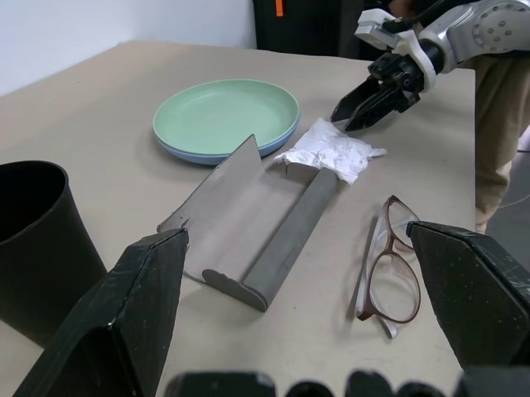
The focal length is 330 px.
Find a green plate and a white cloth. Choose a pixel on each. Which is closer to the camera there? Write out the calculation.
Green plate: pixel (210, 117), depth ≈ 44.8 cm
White cloth: pixel (323, 148), depth ≈ 34.9 cm
Comparison: 34.9 < 44.8
Closer to the camera: white cloth
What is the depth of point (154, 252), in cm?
7.7
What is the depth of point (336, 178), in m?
0.321
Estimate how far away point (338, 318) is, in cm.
24.3
